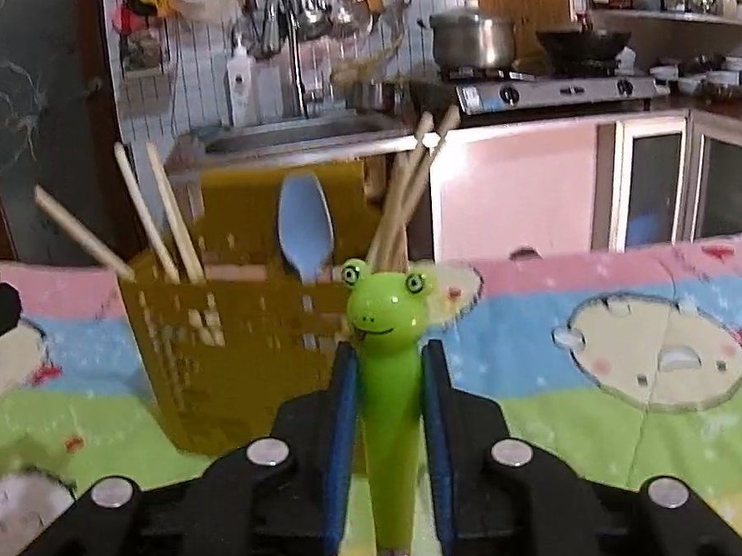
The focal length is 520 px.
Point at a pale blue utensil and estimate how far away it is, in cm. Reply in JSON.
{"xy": [303, 209], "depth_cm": 29.7}
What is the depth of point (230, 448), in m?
0.281
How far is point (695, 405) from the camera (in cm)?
27.6
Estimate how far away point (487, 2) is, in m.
1.672
